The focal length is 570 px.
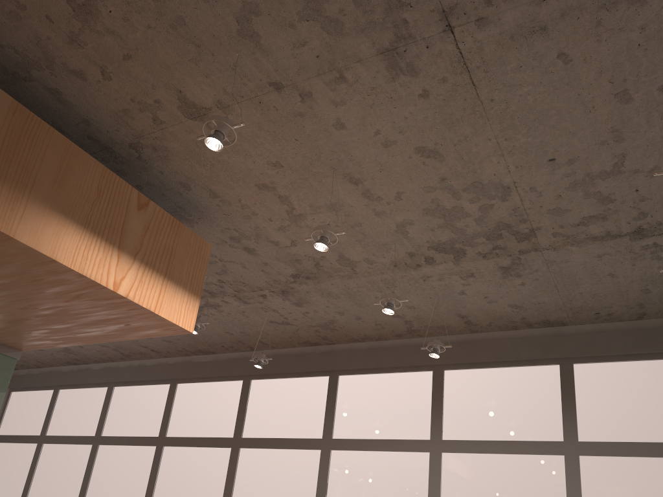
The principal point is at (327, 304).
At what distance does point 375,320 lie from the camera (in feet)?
15.9

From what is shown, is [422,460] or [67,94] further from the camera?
[422,460]

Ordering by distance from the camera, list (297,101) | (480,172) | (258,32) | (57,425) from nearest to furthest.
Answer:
(258,32) → (297,101) → (480,172) → (57,425)

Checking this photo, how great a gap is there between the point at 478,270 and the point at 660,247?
3.48ft

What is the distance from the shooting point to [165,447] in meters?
6.05

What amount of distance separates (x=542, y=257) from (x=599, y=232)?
0.39m

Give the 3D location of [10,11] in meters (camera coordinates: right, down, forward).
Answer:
(-1.26, -1.16, 2.27)

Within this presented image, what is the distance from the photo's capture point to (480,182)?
2.95 metres

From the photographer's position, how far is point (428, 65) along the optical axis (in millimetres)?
2293

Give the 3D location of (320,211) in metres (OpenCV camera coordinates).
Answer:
(-0.04, -0.54, 3.38)

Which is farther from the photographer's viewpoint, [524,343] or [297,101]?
[524,343]

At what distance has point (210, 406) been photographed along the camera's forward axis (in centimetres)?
597

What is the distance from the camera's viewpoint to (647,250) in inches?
133

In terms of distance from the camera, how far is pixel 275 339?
557 cm

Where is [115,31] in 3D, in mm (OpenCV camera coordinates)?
(-855, -1102, 2309)

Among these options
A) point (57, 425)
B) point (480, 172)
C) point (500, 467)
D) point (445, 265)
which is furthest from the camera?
point (57, 425)

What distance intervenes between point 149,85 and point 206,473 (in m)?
4.09

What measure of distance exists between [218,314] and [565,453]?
303 centimetres

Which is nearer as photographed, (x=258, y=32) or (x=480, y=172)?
(x=258, y=32)

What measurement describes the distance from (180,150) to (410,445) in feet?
9.87

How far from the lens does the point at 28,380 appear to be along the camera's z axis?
7652 mm

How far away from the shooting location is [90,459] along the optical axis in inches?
257

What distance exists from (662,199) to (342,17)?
1.91 metres
